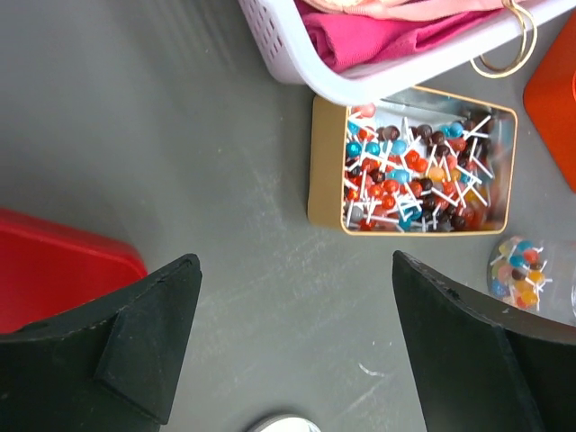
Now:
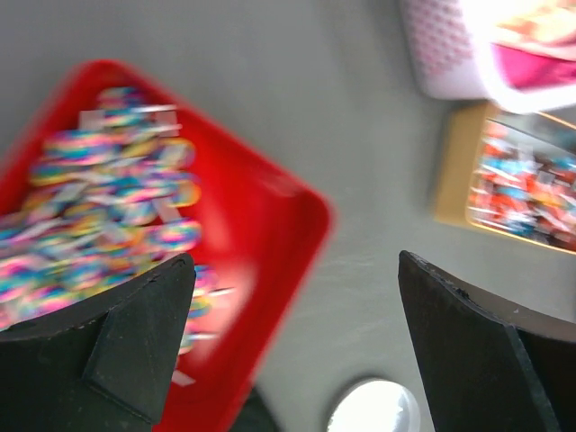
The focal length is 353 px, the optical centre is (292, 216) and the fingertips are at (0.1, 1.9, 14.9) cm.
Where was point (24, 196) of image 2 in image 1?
out of view
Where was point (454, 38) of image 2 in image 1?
[272, 24]
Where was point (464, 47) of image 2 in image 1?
[281, 36]
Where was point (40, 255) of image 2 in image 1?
out of view
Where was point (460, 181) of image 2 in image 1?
[328, 178]
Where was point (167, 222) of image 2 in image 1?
out of view
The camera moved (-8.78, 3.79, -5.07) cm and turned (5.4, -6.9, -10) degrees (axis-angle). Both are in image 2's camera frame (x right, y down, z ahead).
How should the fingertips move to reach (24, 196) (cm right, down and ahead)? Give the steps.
In image 1: out of view, so can't triangulate
Estimated depth: about 21.5 cm
Right of the camera: about -16.6 cm
Down from the camera: about -1.2 cm
From the fingertips = (right, down, depth) - fingertips = (-16.6, -1.2, 21.5) - (0.1, 1.9, 14.9) = (-16.7, -3.1, 6.6) cm
Between the fingers? no
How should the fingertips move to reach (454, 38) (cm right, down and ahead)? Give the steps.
In image 1: (272, 24)
Lens distortion: small
With the camera's turn undone = (272, 24) rotated by (-5.4, 6.9, 10) degrees = (344, 67)
Shift in x = 344 - 454 = -110 px
Pixels from centre = 344 - 292 = 52 px
Depth = (focal length * move right - pixels from centre * move ahead) / shift = (353 * (-8.78) - 52 * (-5.07)) / (-110) = (-3099.34 - (-263.64)) / (-110) = -2835.7 / (-110) = 25.8 cm
Right of the camera: about 12.0 cm
Down from the camera: about -13.2 cm
From the fingertips = (right, down, depth) - fingertips = (12.0, -13.2, 25.8) - (0.1, 1.9, 14.9) = (11.9, -15.1, 10.9) cm
Between the fingers? no
